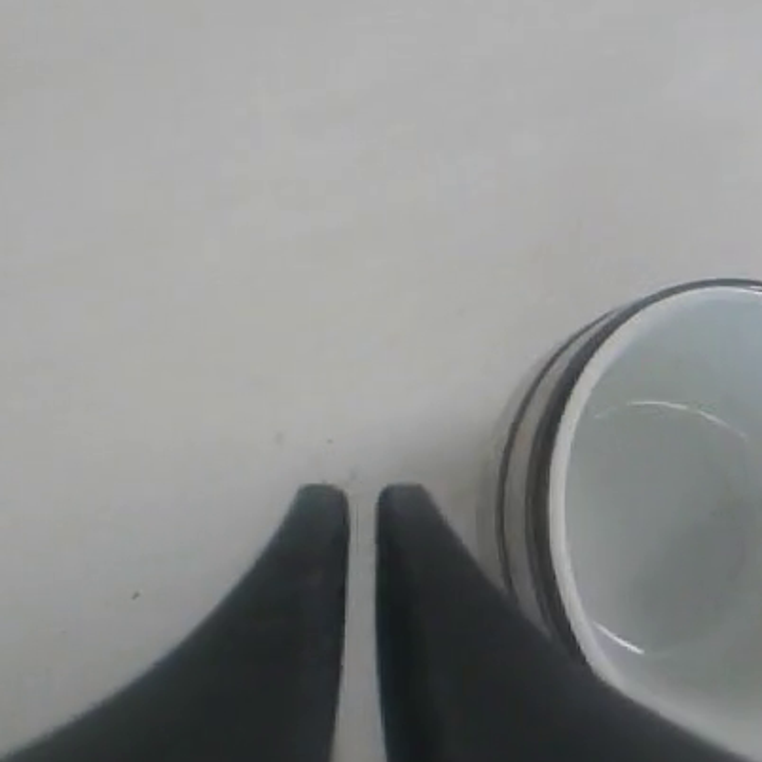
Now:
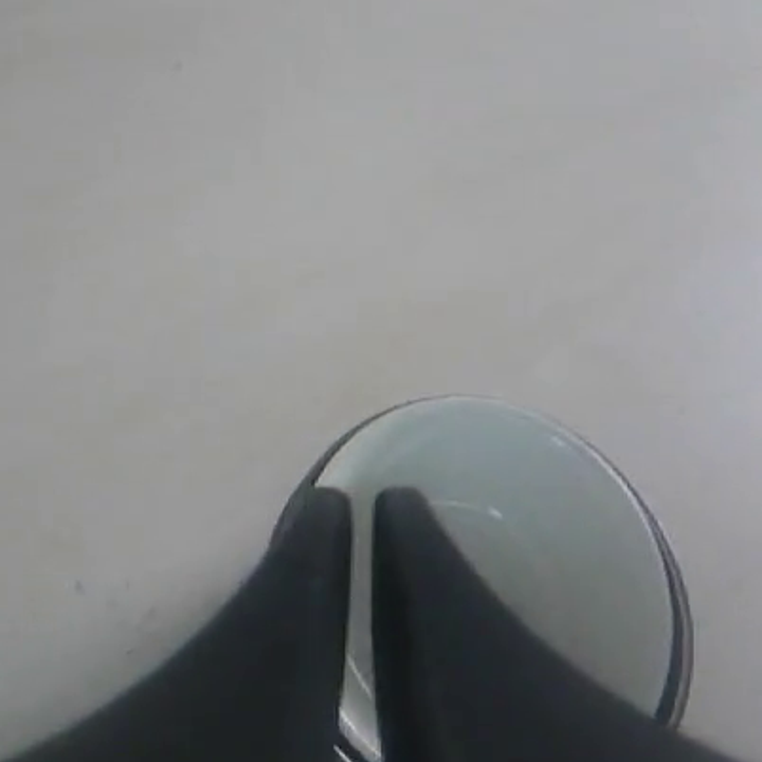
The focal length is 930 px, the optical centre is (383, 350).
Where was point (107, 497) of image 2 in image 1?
[308, 332]
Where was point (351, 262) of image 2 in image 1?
[604, 62]
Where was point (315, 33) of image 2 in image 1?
out of view
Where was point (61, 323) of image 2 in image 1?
[261, 108]
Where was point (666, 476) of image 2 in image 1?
out of view
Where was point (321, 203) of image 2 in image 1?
out of view
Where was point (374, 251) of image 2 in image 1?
[633, 49]
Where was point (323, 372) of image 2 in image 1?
[559, 205]
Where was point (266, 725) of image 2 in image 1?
on the gripper
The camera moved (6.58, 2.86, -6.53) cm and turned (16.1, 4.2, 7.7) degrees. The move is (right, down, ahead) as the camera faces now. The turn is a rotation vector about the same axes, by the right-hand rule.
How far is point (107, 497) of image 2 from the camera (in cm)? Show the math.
Same point in image 1: (308, 332)
Lens distortion: small
Without the rotation = (308, 332) rotated by (-16.1, -4.2, -7.7) degrees = (251, 615)
Disparity in x = 251 − 107 = 144 px
Pixels from centre = 251 − 383 = -132 px
Depth = (focal length × move right − pixels from centre × move ahead) / disparity = (930 × 6.58 − (-132) × (-6.53)) / 144 = (6119.4 − 861.96) / 144 = 5257.44 / 144 = 36.5 cm
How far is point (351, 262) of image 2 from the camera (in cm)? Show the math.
Same point in image 1: (604, 62)
Lens distortion: small
Without the rotation = (604, 62) rotated by (-16.1, -4.2, -7.7) degrees = (503, 313)
Disparity in x = 503 − 351 = 152 px
Pixels from centre = 503 − 383 = 120 px
Depth = (focal length × move right − pixels from centre × move ahead) / disparity = (930 × 6.58 − 120 × (-6.53)) / 152 = (6119.4 − (-783.6)) / 152 = 6903 / 152 = 45.4 cm
